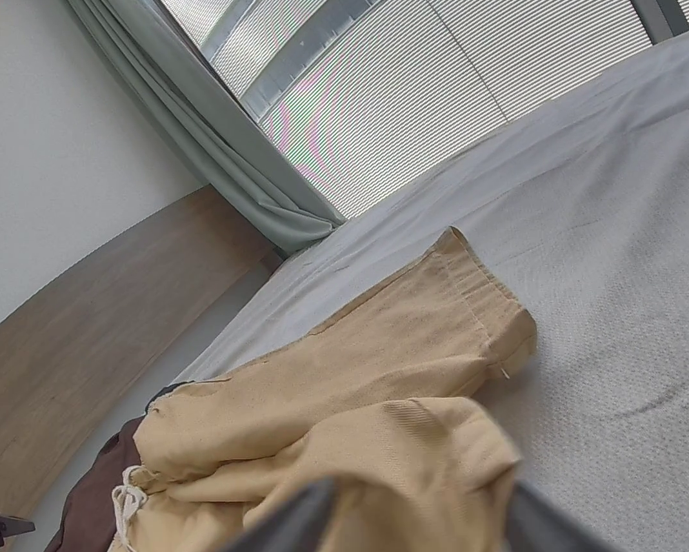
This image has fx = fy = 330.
Q1. Depth estimate for point (221, 288), please.
A1. 123.1 centimetres.

Q2. Estimate depth: point (317, 41).
A2. 108.0 centimetres.

Q3. How far from the camera would you say point (137, 76) is?
A3. 117.3 centimetres.

Q4. At what distance from the camera does point (435, 126) appear?
A4. 105.6 centimetres.

Q5. Is point (408, 412) farther from the camera than point (119, 390), or is it the other way around?
A5. Point (119, 390).

Q6. Is it more than 70 centimetres from the camera to point (222, 116)? Answer yes or no.
A6. Yes.

